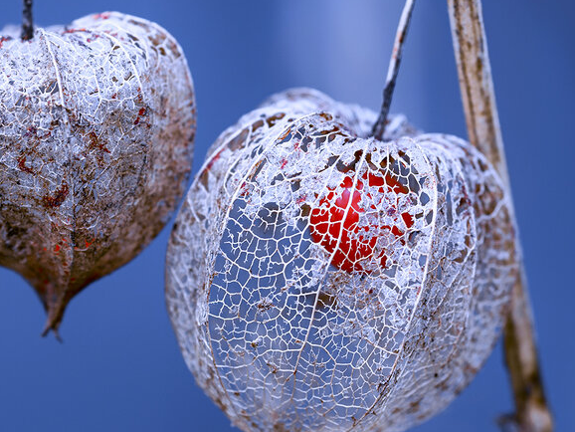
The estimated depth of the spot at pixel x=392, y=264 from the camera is 17.0 centimetres.
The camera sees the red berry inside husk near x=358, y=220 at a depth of 16.8 centimetres.
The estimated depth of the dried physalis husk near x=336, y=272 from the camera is 17.0 centimetres.
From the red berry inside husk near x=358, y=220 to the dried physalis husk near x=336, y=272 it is 0.7 centimetres.
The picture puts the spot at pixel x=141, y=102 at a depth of 17.3 centimetres.
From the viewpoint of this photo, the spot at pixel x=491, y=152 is 18.4 centimetres away.
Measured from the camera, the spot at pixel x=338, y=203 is 16.9 centimetres away.
